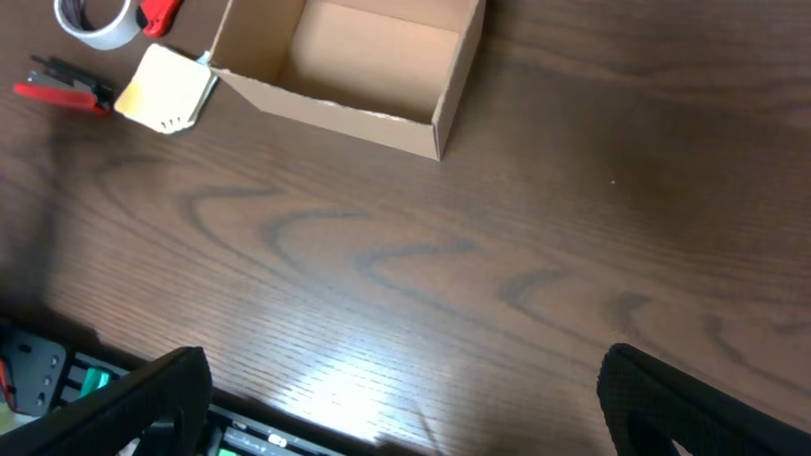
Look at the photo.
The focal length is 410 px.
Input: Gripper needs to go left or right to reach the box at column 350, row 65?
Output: That's left.
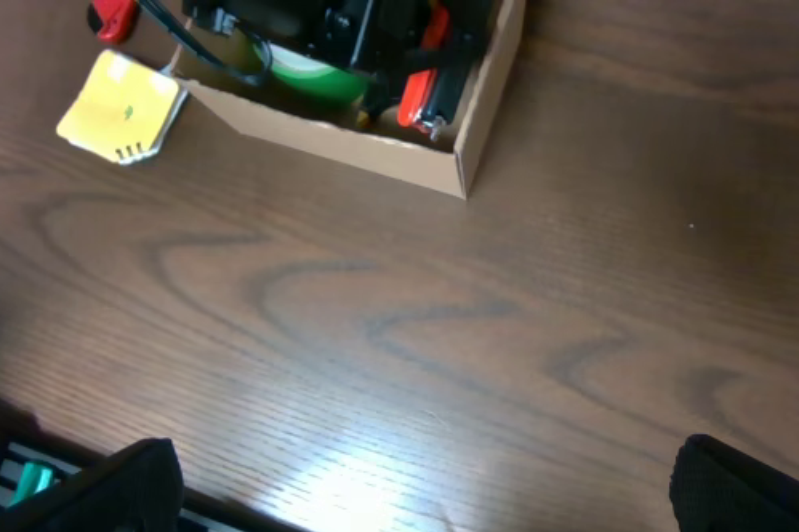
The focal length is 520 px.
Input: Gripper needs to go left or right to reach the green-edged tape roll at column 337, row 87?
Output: That's left.
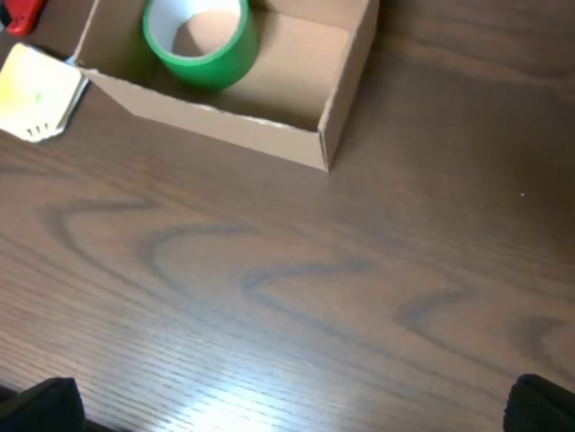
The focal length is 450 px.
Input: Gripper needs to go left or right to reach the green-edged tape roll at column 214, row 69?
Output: That's left.
